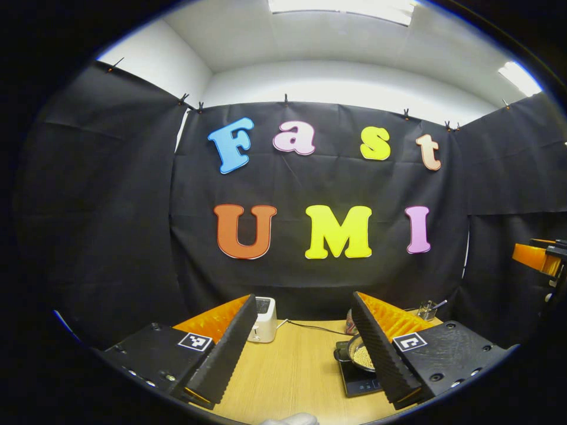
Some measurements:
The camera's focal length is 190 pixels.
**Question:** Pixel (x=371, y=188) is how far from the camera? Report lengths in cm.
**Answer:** 92.8 centimetres.

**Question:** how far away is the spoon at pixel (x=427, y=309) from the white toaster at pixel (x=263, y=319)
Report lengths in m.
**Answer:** 0.701 metres.

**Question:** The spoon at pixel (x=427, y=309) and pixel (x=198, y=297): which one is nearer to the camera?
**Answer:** The spoon at pixel (x=427, y=309).

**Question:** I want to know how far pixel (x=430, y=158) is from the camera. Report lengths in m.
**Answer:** 0.926 metres.

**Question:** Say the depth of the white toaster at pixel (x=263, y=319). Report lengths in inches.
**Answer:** 23.4 inches.

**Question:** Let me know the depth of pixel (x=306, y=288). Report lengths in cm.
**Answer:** 88.6 centimetres.

